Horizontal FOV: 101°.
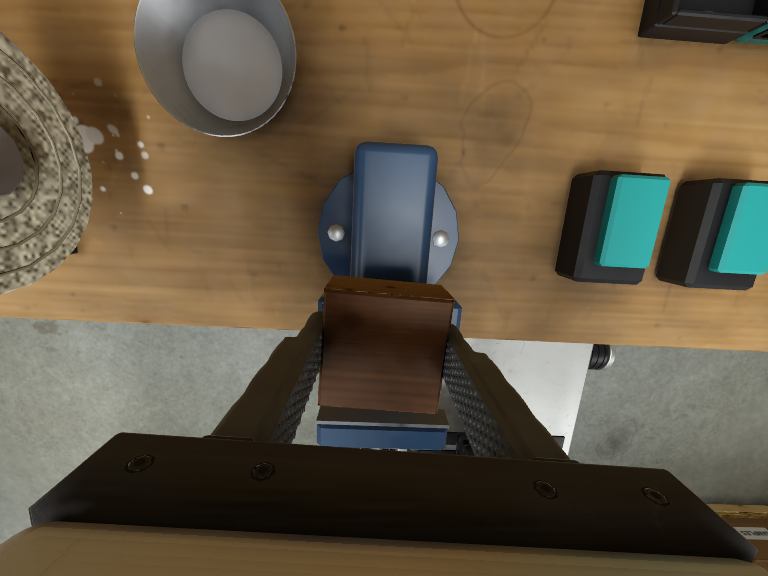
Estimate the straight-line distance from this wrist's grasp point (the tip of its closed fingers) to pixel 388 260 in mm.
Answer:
88

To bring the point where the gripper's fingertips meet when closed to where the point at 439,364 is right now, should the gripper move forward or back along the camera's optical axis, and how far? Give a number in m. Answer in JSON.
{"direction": "back", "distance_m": 0.028}

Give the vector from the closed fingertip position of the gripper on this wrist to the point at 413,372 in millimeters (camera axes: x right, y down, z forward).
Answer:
(17, 17, -27)

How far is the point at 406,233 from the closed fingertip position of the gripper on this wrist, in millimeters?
102

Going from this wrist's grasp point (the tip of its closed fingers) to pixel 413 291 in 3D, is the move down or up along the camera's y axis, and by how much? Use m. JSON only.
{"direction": "up", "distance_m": 0.028}

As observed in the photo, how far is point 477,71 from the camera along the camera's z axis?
31.8 cm

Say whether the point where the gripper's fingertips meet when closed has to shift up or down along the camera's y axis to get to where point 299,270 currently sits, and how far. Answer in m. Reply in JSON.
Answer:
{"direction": "up", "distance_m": 0.050}

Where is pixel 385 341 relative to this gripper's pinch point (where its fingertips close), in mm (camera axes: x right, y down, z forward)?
(2, -1, -32)

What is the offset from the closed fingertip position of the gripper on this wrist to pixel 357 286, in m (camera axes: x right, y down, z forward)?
(-0.014, -0.031, -0.027)

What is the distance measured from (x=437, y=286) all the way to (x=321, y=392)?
0.310 feet

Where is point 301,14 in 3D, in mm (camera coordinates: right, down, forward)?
(-79, -262, 303)

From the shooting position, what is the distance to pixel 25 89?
0.187m

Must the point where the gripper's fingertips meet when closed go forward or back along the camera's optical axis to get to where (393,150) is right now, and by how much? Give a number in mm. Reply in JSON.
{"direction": "forward", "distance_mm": 49}

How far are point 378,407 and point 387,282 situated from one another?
74 mm

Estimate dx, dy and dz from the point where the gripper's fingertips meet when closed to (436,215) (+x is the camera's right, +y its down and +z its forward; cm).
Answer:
(5.6, -10.6, 12.4)

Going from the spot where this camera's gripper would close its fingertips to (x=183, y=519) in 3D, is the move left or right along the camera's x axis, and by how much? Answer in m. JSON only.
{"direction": "left", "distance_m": 0.033}

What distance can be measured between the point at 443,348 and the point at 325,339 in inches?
2.57

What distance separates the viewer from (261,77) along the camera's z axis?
1.026ft

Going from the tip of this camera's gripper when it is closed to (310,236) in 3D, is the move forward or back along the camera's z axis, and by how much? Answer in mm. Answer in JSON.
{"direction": "forward", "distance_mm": 146}

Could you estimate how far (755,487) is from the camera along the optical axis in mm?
1554
